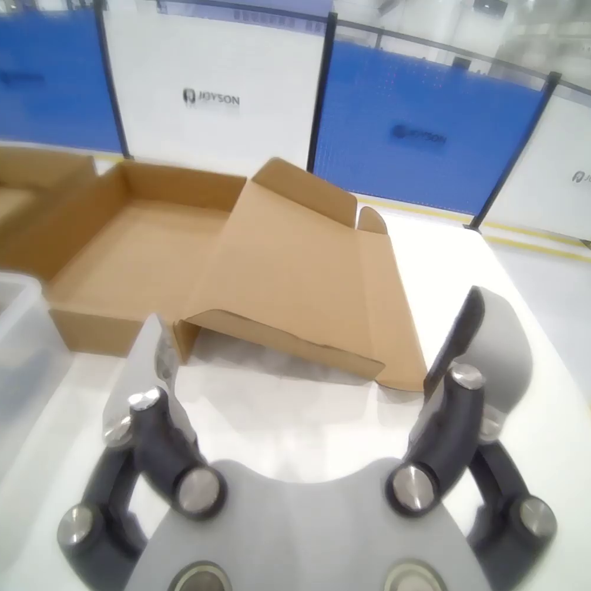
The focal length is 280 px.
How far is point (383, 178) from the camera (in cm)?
228.1
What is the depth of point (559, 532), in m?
0.229
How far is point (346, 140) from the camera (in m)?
2.080
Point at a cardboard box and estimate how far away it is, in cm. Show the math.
Pixel: (267, 259)
Endpoints: (14, 235), (400, 281)
Apparent span = sqrt((400 - 14)^2 + (281 - 235)^2) = 389 px
Physical span: about 49.3 cm
Distance = focal length * physical span / apparent span = 280 * 49.3 / 389 = 35.5 cm
